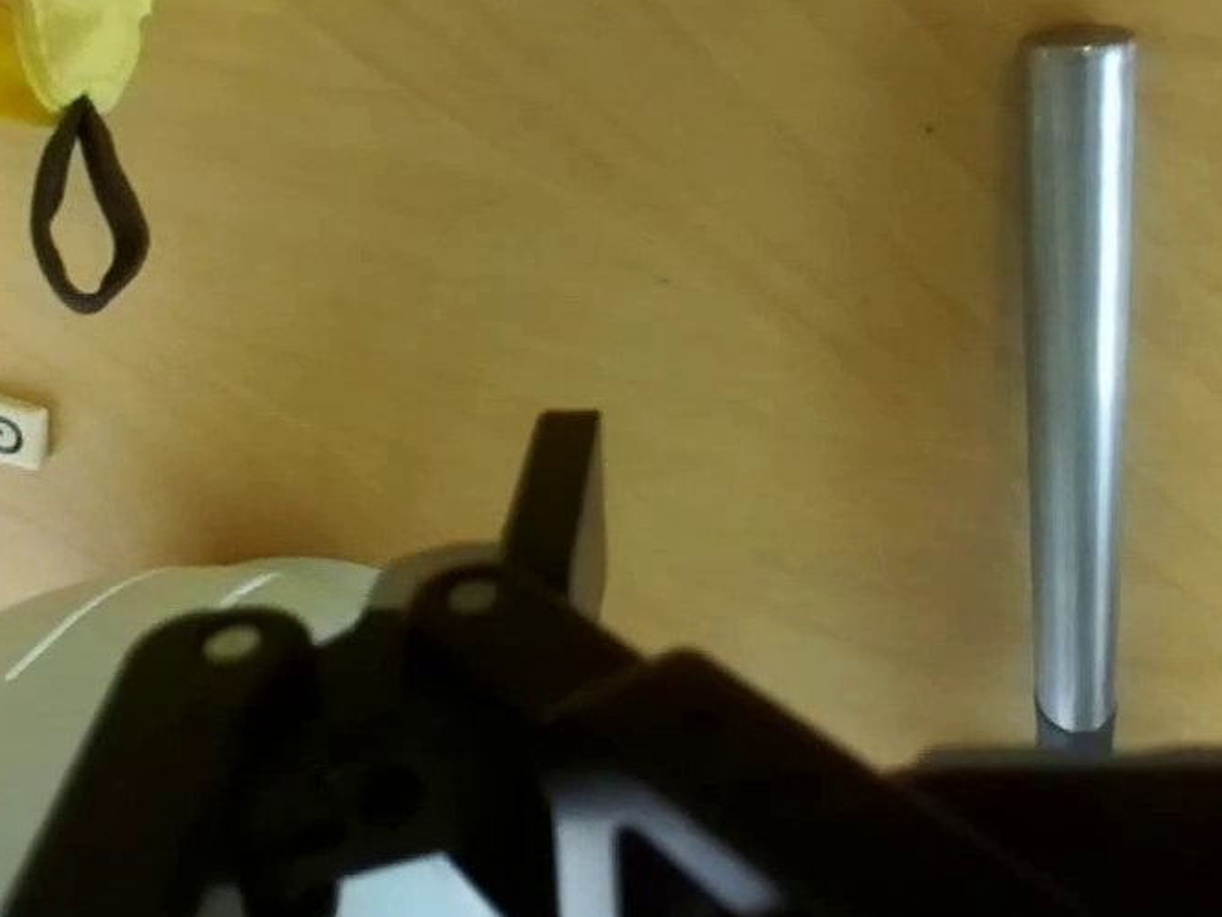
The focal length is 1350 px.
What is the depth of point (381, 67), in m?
0.29
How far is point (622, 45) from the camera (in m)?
0.28
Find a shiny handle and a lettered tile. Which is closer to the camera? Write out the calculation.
Shiny handle: at (1083, 59), depth ≈ 25.3 cm
Lettered tile: at (4, 421), depth ≈ 35.0 cm
Depths: 25.3 < 35.0
Closer: shiny handle
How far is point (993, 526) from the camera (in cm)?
32.7
